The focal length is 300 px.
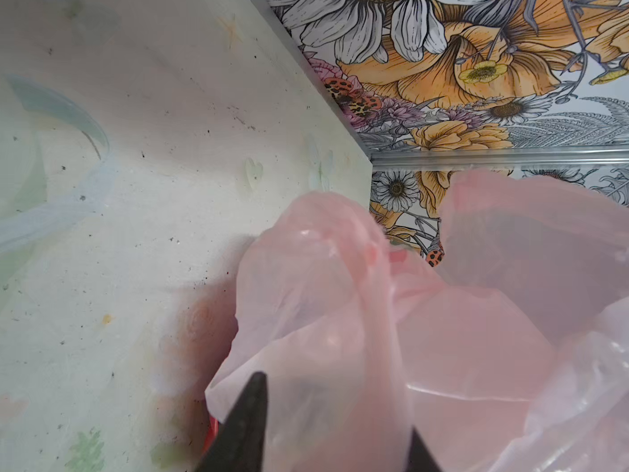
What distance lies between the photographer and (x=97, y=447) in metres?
0.216

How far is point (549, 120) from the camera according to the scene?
57.6cm

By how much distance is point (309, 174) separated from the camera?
474mm

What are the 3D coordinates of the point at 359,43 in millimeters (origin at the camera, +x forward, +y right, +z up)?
(425, 66, 264)

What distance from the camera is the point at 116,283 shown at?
217 millimetres

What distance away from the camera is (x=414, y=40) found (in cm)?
40.7

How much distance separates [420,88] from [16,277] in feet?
1.845

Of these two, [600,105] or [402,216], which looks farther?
[402,216]

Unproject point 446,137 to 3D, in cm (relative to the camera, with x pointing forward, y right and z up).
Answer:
(70.4, 31.4, 22.1)

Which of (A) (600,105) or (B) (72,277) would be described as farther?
(A) (600,105)

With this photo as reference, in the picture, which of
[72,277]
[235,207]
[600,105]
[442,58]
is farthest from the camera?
[600,105]

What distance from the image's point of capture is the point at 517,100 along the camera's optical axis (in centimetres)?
52.3

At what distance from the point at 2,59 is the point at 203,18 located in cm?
16.2

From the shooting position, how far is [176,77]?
24.5cm

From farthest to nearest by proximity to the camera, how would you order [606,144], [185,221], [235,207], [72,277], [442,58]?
[606,144], [442,58], [235,207], [185,221], [72,277]

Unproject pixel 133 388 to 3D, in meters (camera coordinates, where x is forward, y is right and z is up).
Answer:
(0.237, -0.137, -0.107)

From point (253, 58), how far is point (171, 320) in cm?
27.1

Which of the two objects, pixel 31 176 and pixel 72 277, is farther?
pixel 72 277

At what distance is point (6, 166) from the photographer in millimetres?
159

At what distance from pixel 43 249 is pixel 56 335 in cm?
5.0

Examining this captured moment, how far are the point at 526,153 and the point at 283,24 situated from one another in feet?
2.110

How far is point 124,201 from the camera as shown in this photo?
0.712 feet

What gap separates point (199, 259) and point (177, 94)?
0.444ft
